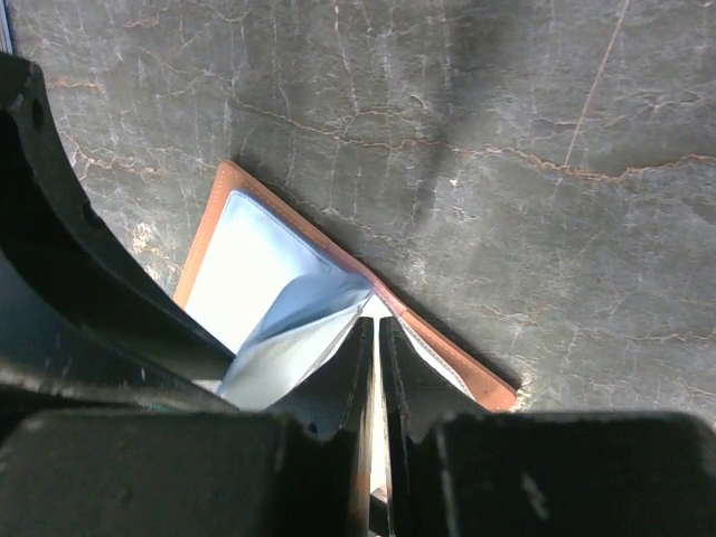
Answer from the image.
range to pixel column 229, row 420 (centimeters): 3
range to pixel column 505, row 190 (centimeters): 16
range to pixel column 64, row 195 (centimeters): 12
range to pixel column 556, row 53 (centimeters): 14
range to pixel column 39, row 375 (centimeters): 10
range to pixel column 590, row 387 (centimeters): 18
